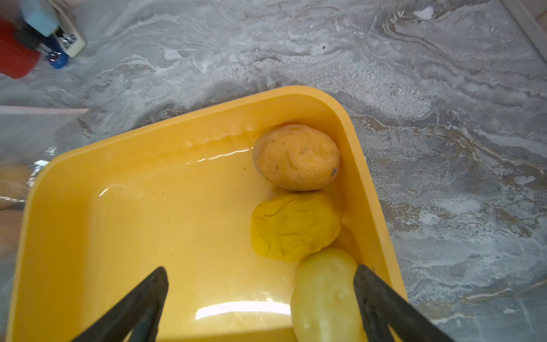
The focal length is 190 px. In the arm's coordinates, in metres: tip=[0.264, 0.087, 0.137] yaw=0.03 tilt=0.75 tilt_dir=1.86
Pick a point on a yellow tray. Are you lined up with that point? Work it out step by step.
Yellow tray: pixel (118, 165)
Going straight down, the gripper lands at: (283, 253)
Offset right in the picture ≈ -0.219 m
Offset up in the picture ≈ 0.090 m
Picture right, in the arm's axes = (cos(yaw), sin(yaw)) = (cos(0.03), sin(0.03)) = (1.000, 0.030)
Picture up, in the arm's axes = (-sin(yaw), cos(yaw)) = (-0.030, 1.000)
Move = offset right × picture right + offset up × picture up = -0.219 × (1.000, 0.030) + 0.090 × (-0.030, 1.000) = (-0.222, 0.083) m
Goal = tip + move = (0.264, 0.087) + (-0.222, 0.083) = (0.042, 0.170) m
Distance to move = √((-0.222)² + 0.083²) = 0.237 m
Lined up (within 0.02 m)? 0.237 ≥ 0.02, so no
